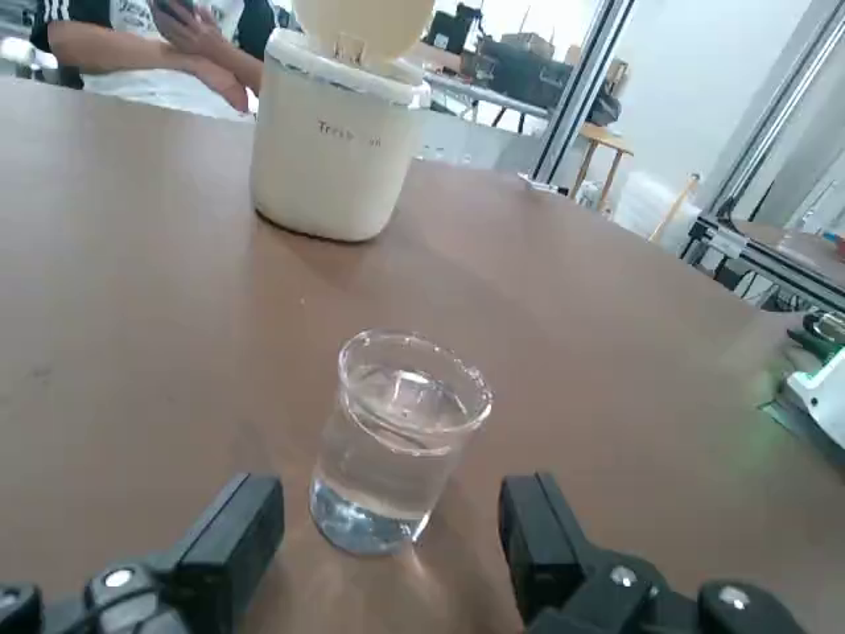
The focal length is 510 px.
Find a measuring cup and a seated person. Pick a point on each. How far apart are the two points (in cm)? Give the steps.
Measuring cup: at (398, 443), depth ≈ 17.1 cm
Seated person: at (160, 40), depth ≈ 107.2 cm
Offset in the image plane ≈ 84.6 cm
Depth offset = 107.2 - 17.1 = 90.1 cm
Straight-line distance = √(offset in the image plane² + depth offset²) = √(84.6² + 90.1²) = 123.6 cm
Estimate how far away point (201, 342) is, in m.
0.274
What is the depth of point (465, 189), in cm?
72.2
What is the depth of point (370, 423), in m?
0.171
